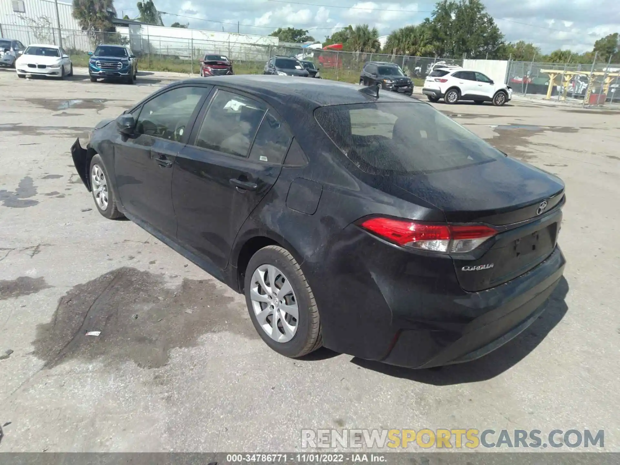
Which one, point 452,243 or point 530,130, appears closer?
point 452,243

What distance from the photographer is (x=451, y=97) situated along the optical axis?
2320 centimetres

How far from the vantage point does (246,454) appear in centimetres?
232

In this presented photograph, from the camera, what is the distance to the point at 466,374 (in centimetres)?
297

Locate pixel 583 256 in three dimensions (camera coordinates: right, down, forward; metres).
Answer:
(2.84, 0.25, 4.81)

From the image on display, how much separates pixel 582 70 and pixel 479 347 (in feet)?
105

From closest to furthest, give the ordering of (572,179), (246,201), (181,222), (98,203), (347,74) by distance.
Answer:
1. (246,201)
2. (181,222)
3. (98,203)
4. (572,179)
5. (347,74)

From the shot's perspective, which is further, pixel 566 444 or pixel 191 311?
pixel 191 311

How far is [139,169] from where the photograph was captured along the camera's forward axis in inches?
163

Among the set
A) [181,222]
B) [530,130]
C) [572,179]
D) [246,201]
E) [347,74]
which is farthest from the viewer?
[347,74]

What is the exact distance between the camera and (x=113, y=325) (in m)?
3.29

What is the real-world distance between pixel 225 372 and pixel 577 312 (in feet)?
9.28

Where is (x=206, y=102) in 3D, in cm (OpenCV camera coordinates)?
(-80, -100, 358)

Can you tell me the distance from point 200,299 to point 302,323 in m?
1.24

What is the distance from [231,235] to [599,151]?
1095 centimetres

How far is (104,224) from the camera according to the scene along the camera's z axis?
507 cm

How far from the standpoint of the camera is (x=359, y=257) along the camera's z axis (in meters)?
2.41

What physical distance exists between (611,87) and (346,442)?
32.0 metres

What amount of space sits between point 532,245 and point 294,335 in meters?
1.52

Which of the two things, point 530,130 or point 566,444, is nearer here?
point 566,444

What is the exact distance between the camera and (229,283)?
11.0ft

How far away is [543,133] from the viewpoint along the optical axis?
13.7m

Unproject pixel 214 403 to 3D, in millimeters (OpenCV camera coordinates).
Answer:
(-542, 966, 2621)
